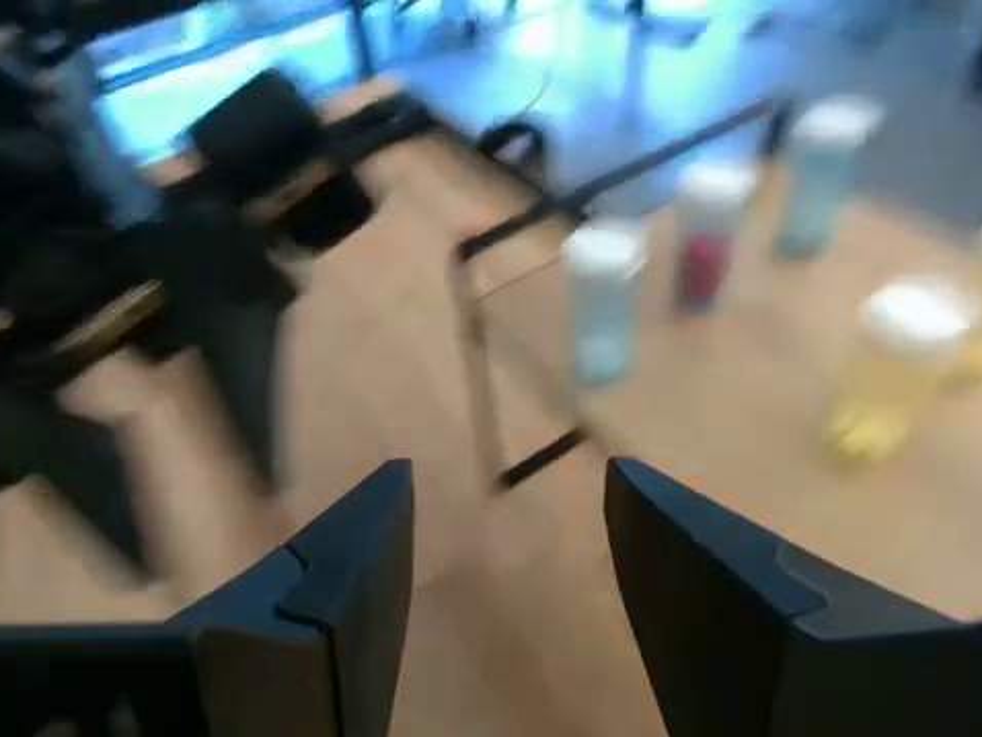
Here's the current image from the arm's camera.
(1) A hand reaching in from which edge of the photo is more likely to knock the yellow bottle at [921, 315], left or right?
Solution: Right
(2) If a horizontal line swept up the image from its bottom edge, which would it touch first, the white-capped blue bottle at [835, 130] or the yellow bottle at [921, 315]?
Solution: The yellow bottle
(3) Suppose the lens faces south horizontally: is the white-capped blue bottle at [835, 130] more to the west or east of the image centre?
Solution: West
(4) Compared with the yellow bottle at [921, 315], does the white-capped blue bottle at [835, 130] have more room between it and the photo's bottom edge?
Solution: Yes
